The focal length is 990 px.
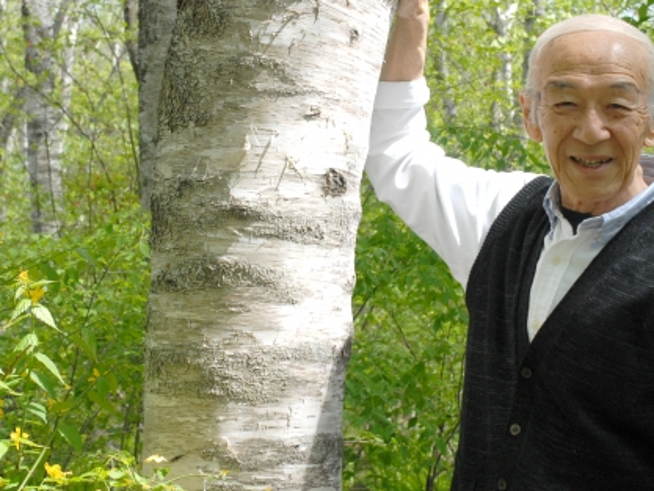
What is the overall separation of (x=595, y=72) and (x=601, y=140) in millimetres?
133

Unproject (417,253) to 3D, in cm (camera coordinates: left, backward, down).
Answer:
(-33, -363, 3)

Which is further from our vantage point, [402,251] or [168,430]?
[402,251]

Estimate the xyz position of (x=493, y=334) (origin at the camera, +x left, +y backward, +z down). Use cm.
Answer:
(-34, -201, 18)

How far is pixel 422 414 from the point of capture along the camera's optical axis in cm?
340

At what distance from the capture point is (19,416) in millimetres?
2465

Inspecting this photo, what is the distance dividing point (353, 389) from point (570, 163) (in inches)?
51.2

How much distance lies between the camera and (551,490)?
1.83 meters

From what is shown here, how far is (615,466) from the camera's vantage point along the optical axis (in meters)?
1.79

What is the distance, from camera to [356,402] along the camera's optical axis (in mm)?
3093

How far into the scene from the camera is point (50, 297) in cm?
298

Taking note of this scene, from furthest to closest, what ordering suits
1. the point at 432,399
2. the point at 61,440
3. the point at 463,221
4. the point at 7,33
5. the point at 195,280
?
the point at 7,33 → the point at 432,399 → the point at 61,440 → the point at 463,221 → the point at 195,280

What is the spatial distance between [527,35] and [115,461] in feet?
38.7

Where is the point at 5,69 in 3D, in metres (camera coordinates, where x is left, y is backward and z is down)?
(6.65, -20.29, -3.63)

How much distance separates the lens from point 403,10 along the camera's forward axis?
6.86 ft

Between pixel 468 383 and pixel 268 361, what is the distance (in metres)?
0.51

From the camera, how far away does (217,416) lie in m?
1.73

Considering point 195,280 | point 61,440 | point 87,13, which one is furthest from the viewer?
point 87,13

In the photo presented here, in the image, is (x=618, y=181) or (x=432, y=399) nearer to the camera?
(x=618, y=181)

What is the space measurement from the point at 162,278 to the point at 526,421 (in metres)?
0.74

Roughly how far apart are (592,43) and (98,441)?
2.08 m

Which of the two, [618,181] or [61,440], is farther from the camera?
[61,440]

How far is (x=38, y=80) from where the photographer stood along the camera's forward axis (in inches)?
346
